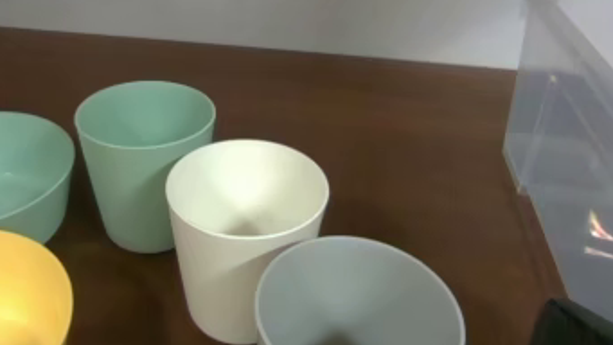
Query: Guess how far the spot at pixel (x=308, y=99) is from the lens. (in metres) Return JSON.
Result: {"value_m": 0.531}
Query: Which would the camera see as farther away: the spot at pixel (x=561, y=306) or the spot at pixel (x=227, y=61)? Return JSON.
Result: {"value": "spot at pixel (x=227, y=61)"}
Query: Would you say the spot at pixel (x=511, y=193) or the spot at pixel (x=295, y=171) is farther from the camera? Return JSON.
Result: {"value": "spot at pixel (x=511, y=193)"}
Query: Give me the range from the camera to the spot at pixel (x=101, y=340). (in metres) Return JSON.
Result: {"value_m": 0.298}
